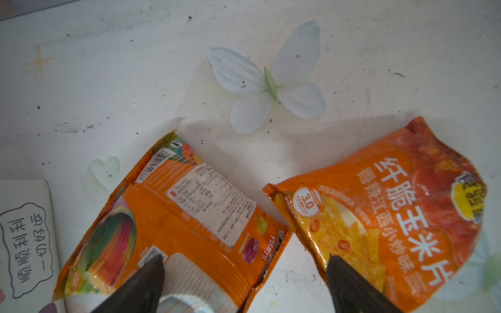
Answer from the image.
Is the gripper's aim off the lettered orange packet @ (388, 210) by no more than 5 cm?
no
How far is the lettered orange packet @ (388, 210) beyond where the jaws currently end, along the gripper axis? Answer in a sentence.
It's 3.3 cm.
